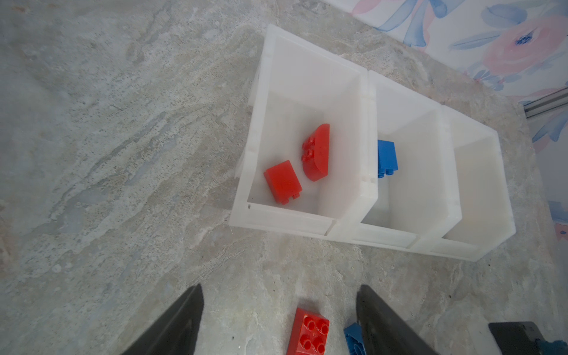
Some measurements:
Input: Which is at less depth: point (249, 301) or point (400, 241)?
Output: Point (249, 301).
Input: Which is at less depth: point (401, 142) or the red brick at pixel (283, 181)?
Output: The red brick at pixel (283, 181).
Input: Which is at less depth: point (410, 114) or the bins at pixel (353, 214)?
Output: The bins at pixel (353, 214).
